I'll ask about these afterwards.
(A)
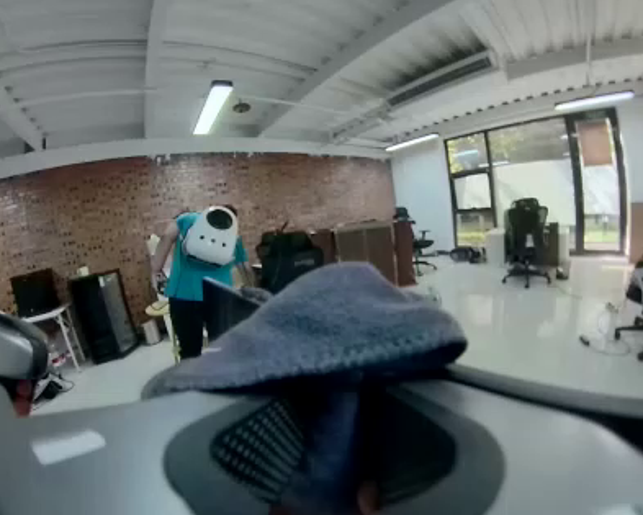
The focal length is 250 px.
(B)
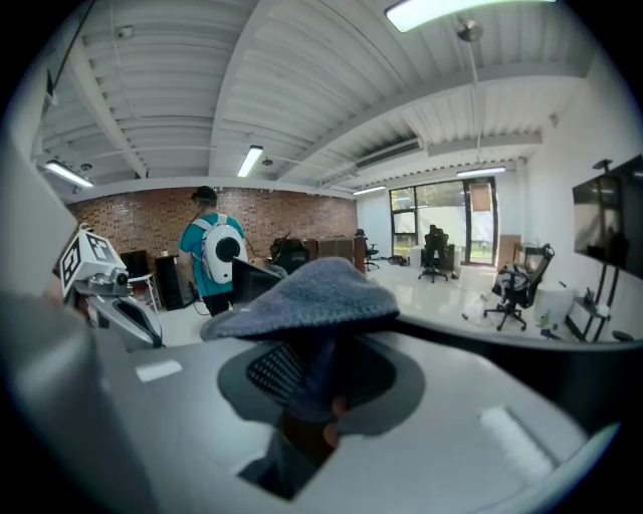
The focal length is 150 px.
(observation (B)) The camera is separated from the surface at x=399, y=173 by 13.5 feet.
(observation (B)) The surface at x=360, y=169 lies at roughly 10.1 feet from the camera.
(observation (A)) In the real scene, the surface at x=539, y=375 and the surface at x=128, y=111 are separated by 16.0 feet, point to point.
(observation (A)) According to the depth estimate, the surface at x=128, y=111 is 7.8 feet from the camera.
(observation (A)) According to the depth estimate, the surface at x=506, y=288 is 8.9 feet from the camera.
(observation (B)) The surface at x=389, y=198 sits 16.7 feet from the camera.
